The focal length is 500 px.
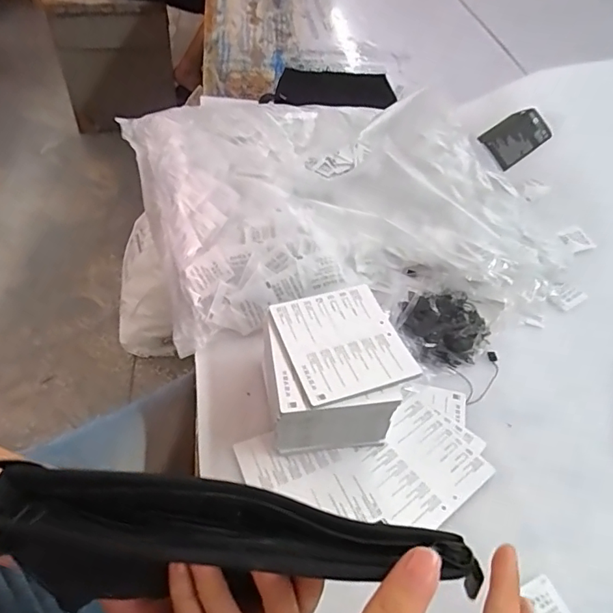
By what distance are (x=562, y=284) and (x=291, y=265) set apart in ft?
1.017

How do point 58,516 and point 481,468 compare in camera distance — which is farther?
point 481,468

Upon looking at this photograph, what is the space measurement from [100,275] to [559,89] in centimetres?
126.6

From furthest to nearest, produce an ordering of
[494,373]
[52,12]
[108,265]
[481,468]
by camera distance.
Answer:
[52,12]
[108,265]
[494,373]
[481,468]

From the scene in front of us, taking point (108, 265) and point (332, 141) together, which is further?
point (108, 265)

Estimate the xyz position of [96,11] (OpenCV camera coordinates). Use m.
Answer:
(-0.738, -1.037, 1.759)

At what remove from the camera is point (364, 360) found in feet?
1.271

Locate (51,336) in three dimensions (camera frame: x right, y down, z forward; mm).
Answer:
(-708, 82, 1391)

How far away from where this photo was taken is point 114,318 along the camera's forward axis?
4.699 ft

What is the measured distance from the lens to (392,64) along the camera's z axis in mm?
947

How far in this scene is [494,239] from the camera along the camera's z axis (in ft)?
1.802

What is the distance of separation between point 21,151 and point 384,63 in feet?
5.512

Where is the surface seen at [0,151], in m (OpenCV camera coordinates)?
(-1.240, -0.629, 2.028)

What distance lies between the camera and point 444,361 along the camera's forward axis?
1.574 feet

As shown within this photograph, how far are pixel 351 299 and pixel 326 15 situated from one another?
35.91 inches

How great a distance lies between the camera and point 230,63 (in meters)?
0.889

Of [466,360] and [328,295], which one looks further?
[466,360]

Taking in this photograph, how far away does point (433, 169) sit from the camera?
2.047 feet

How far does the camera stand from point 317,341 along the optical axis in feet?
1.299

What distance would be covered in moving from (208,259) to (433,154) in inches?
13.95

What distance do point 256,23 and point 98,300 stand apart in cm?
88.0

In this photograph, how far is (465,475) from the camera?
40.3 centimetres

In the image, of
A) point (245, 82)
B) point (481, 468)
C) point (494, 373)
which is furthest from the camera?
point (245, 82)
